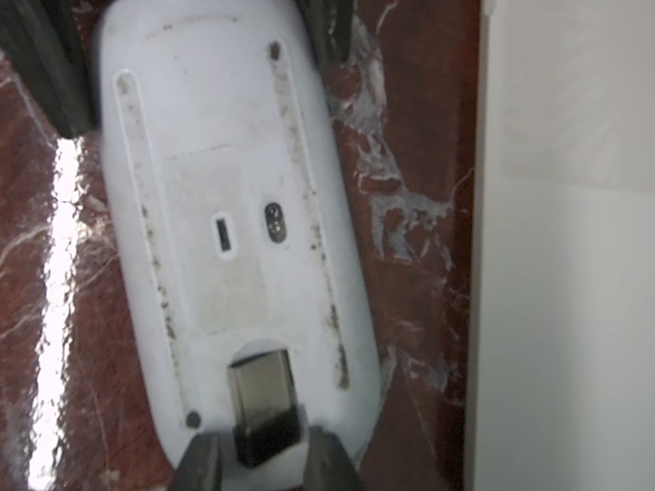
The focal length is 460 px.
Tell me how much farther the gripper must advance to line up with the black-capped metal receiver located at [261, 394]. Approximately 0.6 centimeters.
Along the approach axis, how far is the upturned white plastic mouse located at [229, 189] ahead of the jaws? Approximately 2.6 centimeters.
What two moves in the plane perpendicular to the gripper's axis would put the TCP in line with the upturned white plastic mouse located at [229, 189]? Left: 0.8 centimeters; up: 4.5 centimeters.
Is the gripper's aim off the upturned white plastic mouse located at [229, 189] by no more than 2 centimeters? No.
